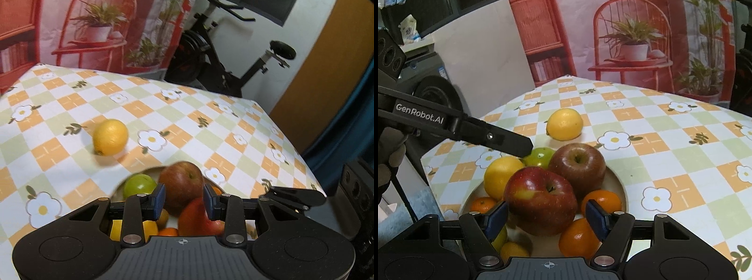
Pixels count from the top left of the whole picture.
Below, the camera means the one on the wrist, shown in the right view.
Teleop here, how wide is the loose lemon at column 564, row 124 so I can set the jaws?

Around 61 mm

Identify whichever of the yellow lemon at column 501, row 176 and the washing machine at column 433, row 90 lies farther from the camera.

The washing machine

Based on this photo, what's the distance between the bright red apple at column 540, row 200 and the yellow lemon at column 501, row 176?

Around 107 mm

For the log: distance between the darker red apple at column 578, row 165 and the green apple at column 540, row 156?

Around 64 mm

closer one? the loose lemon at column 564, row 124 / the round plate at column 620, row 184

The round plate

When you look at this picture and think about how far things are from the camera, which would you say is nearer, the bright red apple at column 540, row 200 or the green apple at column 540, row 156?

The bright red apple

